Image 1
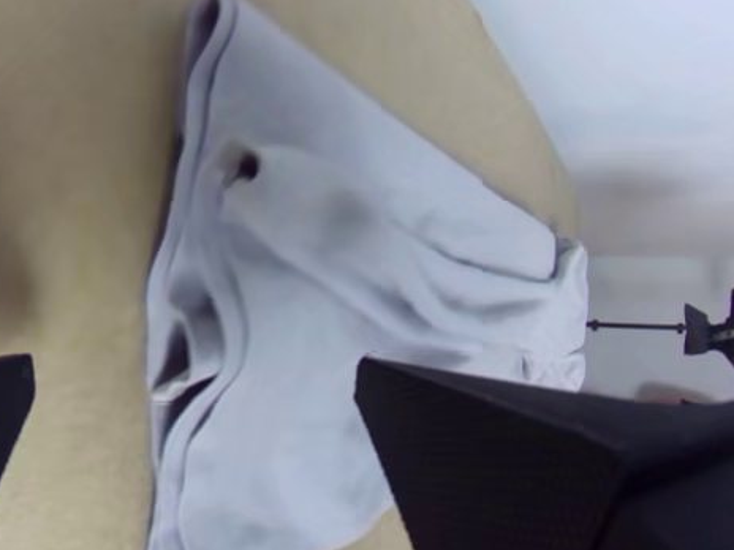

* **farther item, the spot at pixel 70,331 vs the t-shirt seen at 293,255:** The t-shirt seen at 293,255.
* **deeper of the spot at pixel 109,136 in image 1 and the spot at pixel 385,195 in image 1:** The spot at pixel 385,195 in image 1.
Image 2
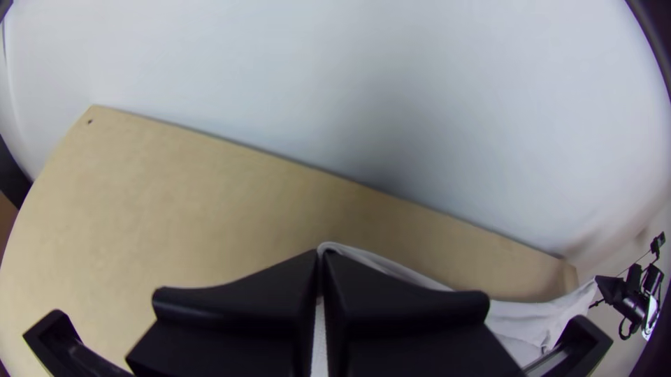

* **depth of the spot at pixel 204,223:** 16.3 cm.
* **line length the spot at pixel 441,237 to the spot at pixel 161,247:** 26.5 cm.
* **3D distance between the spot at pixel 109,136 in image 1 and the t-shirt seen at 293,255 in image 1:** 8.0 cm.
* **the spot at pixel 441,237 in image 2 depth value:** 24.0 cm.
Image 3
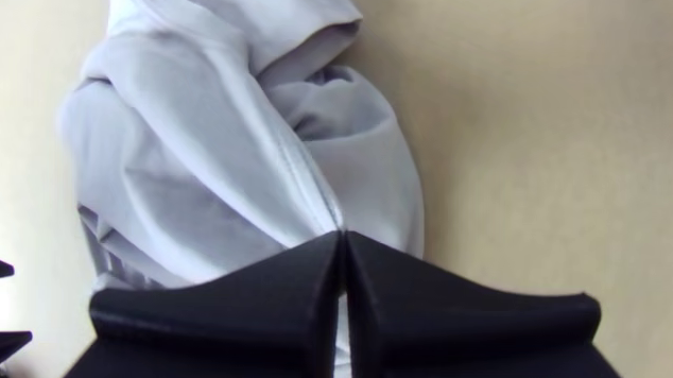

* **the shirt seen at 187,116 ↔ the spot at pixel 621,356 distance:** 35.5 cm.
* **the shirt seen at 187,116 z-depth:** 17.9 cm.
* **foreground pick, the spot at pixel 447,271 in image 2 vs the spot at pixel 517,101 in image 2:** The spot at pixel 517,101 in image 2.
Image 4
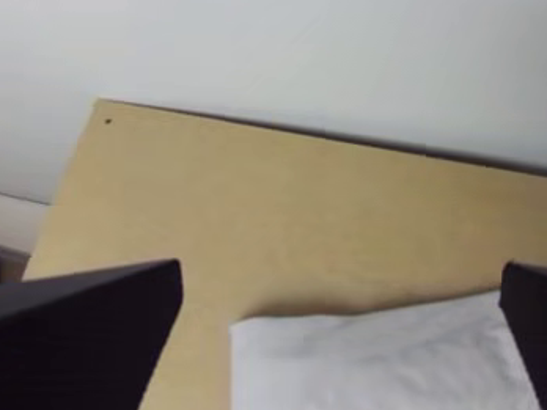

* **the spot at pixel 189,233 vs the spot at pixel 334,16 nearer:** The spot at pixel 334,16.
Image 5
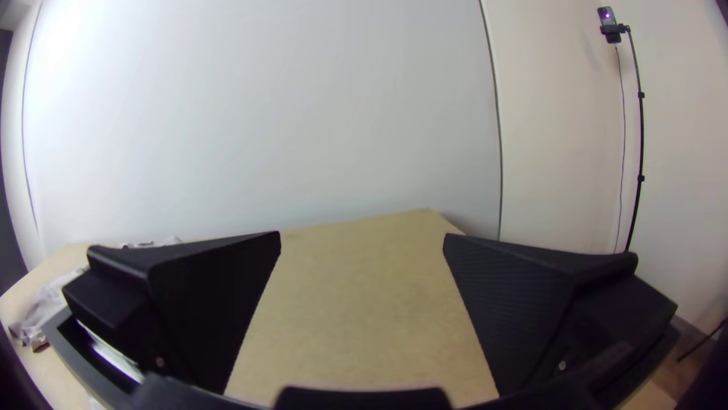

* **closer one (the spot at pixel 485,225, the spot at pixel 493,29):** The spot at pixel 493,29.
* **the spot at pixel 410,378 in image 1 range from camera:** 9.5 cm.
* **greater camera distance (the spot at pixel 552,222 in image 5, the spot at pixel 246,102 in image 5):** The spot at pixel 552,222 in image 5.
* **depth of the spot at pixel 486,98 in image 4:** 47.6 cm.
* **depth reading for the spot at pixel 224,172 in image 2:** 19.2 cm.
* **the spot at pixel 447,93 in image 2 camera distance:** 16.8 cm.
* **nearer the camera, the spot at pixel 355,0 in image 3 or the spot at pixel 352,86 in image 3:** The spot at pixel 352,86 in image 3.
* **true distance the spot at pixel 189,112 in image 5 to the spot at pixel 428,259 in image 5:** 58.2 cm.
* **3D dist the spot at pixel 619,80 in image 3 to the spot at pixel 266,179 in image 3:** 26.5 cm.
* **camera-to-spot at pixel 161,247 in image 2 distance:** 14.1 cm.
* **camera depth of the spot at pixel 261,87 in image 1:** 17.2 cm.
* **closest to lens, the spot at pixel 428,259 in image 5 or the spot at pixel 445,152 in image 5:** The spot at pixel 428,259 in image 5.
